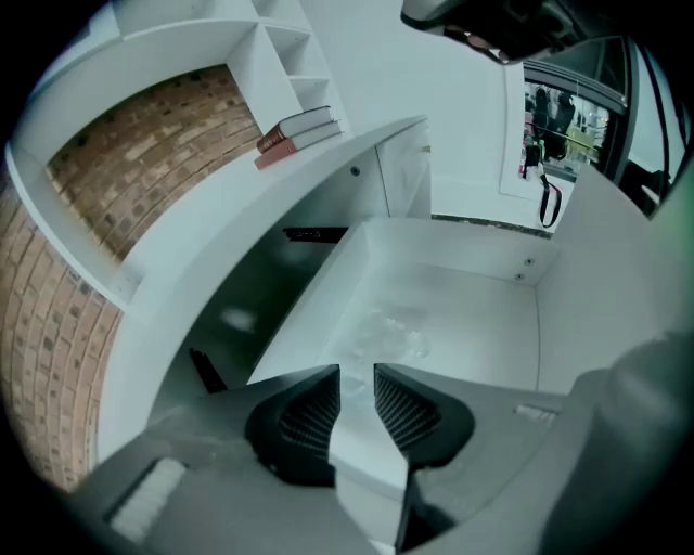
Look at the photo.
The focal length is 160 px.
> Depth to the spot at [361, 181], please. Use centimetres.
22.3 centimetres
> For my depth test, please say which of the spot at [376, 309] and the spot at [253, 330] is the farther object.
The spot at [253, 330]
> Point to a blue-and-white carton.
No blue-and-white carton in view, so I can't say.
